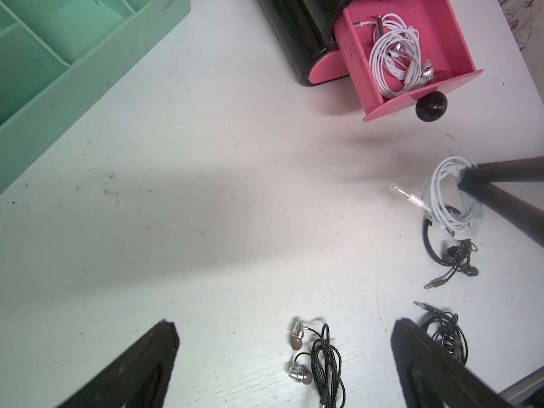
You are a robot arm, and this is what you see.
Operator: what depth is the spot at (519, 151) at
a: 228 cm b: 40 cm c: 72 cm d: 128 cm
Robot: b
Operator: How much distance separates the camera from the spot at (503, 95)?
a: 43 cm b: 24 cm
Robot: a
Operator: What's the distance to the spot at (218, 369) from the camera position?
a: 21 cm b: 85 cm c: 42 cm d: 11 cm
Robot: a
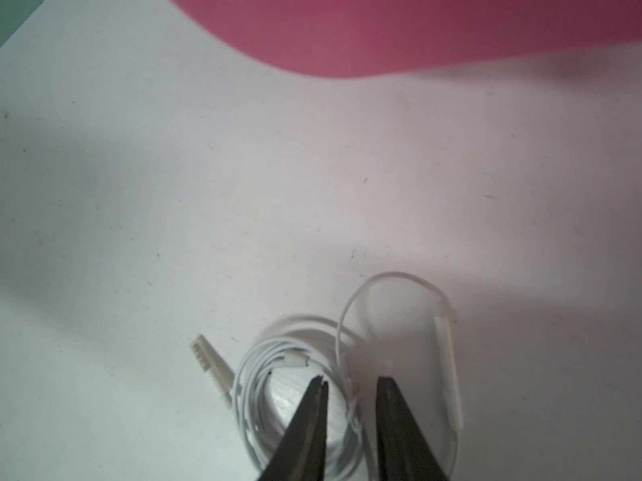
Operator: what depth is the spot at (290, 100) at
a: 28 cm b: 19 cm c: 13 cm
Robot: c
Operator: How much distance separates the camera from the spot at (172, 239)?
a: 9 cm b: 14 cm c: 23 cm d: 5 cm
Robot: b
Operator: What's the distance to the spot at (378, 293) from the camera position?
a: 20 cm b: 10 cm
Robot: b
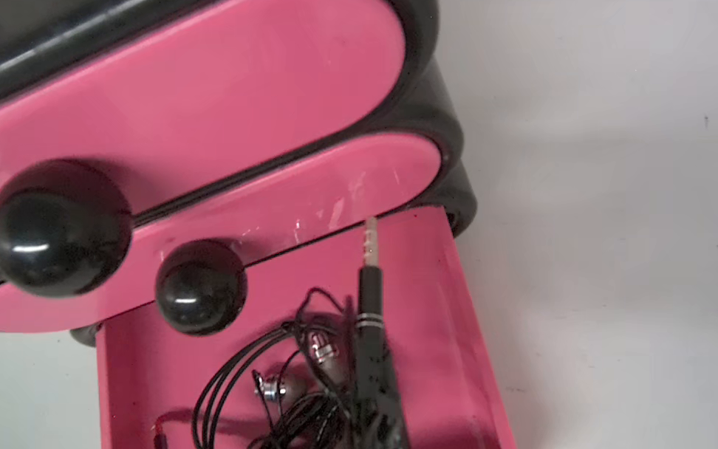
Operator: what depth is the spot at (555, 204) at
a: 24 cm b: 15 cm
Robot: a
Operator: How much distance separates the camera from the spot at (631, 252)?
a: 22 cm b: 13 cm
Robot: a
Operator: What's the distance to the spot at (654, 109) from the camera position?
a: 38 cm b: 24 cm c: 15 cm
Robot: b
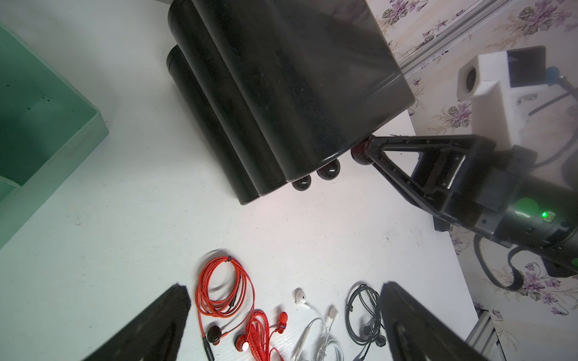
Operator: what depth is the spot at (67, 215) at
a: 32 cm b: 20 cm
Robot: b
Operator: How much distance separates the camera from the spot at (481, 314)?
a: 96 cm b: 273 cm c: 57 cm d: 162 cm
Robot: c
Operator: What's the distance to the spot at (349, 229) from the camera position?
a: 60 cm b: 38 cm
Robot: b
